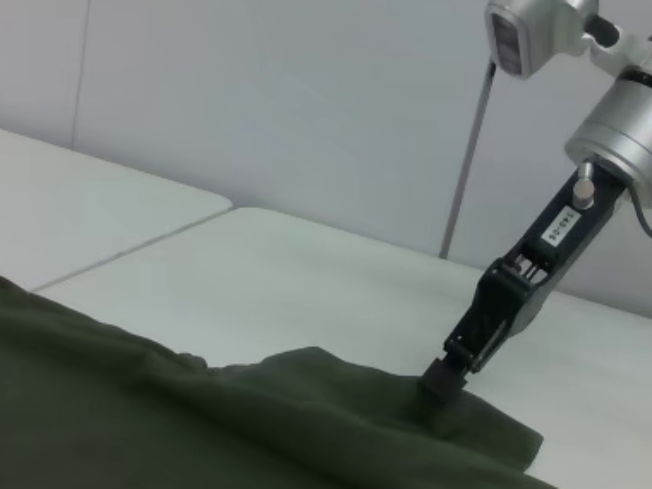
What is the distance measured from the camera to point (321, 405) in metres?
0.51

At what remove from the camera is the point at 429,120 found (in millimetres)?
829

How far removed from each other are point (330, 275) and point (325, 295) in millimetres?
44

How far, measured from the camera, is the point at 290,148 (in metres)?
0.88

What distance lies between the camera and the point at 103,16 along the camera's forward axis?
90.0 centimetres

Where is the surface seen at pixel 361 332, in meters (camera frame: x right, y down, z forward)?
(0.022, 0.056, 0.672)

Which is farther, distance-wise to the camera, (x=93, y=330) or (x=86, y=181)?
(x=86, y=181)

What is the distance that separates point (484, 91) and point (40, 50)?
400 mm

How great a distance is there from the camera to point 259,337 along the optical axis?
24.85 inches

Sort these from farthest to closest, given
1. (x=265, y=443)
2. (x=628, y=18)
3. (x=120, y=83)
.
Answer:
1. (x=120, y=83)
2. (x=628, y=18)
3. (x=265, y=443)

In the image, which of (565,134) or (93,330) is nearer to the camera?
(93,330)

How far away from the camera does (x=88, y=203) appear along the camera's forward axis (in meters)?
0.82

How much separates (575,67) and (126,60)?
375 millimetres

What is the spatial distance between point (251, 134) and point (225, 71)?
57mm

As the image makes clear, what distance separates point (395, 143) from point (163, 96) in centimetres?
21.0

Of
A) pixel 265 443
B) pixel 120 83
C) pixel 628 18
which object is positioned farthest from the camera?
pixel 120 83

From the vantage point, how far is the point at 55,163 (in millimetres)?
906

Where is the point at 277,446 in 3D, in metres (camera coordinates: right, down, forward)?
(-0.023, 0.096, 0.493)

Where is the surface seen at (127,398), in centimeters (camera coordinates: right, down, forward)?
(-9.9, 7.8, 51.8)

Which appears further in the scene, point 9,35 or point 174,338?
point 9,35

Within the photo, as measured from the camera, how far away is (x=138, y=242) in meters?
0.75

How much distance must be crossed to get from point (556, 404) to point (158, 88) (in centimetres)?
45.6

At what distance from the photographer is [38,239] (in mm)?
717
